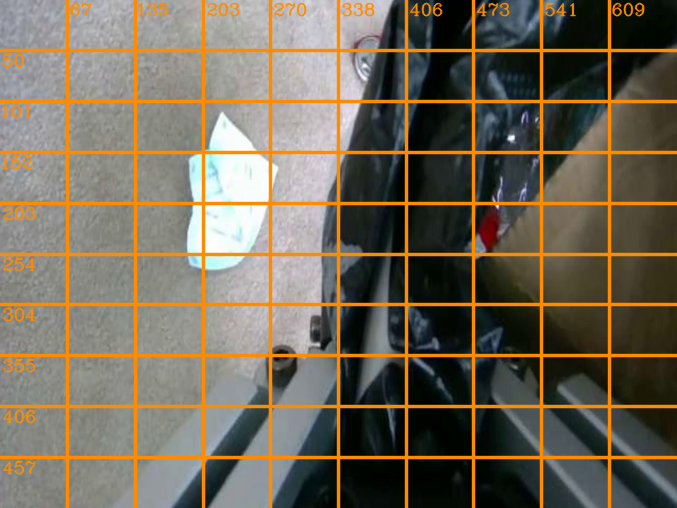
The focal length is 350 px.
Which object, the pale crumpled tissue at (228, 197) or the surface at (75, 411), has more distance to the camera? The pale crumpled tissue at (228, 197)
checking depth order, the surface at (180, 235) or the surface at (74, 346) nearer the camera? The surface at (74, 346)
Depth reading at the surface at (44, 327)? 28.7 centimetres
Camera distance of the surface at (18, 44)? 26.7 centimetres
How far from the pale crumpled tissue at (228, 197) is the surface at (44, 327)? 18.5 centimetres
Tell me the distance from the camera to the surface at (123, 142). 32.1 centimetres
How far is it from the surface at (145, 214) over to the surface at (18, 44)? 13.1 centimetres
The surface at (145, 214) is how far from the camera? 33.8 centimetres
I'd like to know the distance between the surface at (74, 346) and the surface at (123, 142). 14.3 centimetres
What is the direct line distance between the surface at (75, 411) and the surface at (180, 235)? 14.9 centimetres
